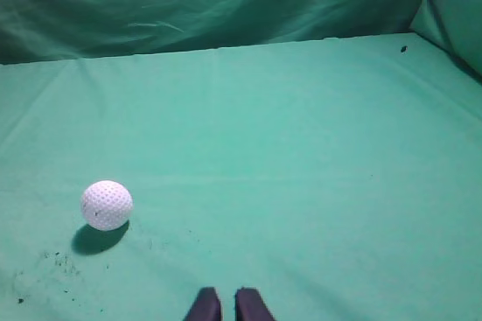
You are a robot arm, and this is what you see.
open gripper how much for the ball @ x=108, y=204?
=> 3.9cm
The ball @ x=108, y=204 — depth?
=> 32.2cm
